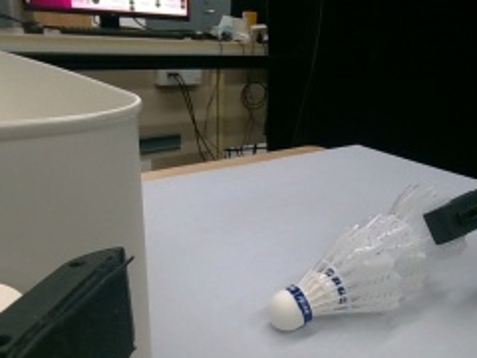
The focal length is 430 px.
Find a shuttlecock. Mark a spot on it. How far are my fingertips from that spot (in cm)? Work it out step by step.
Where the fingertips would meet: pixel (317, 266), depth ≈ 11.4 cm
Shuttlecock: pixel (360, 273), depth ≈ 27.2 cm
Forward = object depth - fingertip depth = 27.2 - 11.4 = 15.8 cm
Right of the fingertips ≈ 4.1 cm
Down from the fingertips ≈ 1.5 cm
Distance = √(forward² + right² + down²) = √(15.8² + 4.1² + 1.5²) = 16.4 cm
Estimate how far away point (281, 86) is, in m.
1.56
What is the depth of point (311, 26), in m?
1.45
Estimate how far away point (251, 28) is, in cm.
179.7
